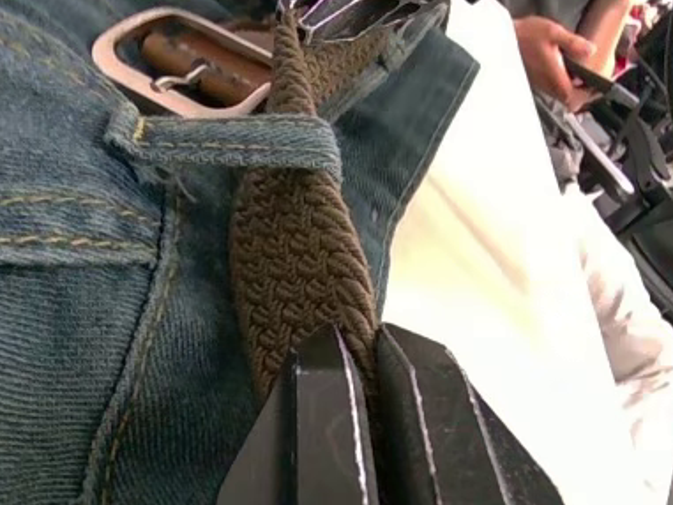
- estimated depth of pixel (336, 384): 2.9 inches
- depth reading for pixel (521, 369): 8.5 inches
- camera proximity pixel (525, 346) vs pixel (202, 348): pixel (202, 348)
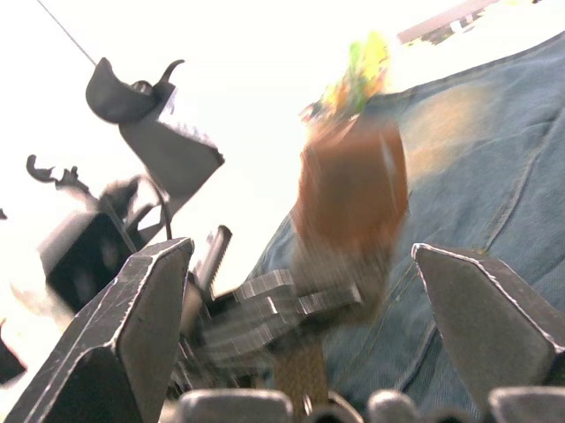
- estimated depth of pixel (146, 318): 2.7 inches
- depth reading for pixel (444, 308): 3.7 inches
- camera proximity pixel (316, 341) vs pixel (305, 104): pixel (316, 341)
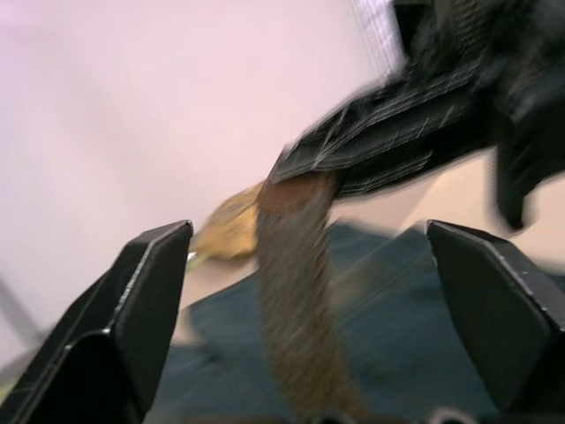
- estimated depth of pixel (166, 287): 3.1 inches
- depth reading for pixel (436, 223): 3.8 inches
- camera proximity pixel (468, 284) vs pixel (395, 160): pixel (468, 284)
